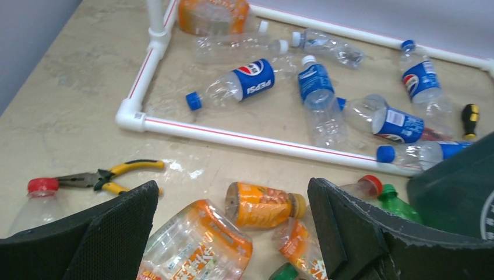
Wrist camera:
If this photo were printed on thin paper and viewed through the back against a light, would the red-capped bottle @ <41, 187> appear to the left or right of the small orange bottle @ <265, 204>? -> Right
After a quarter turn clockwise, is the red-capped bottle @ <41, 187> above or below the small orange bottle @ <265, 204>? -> Above
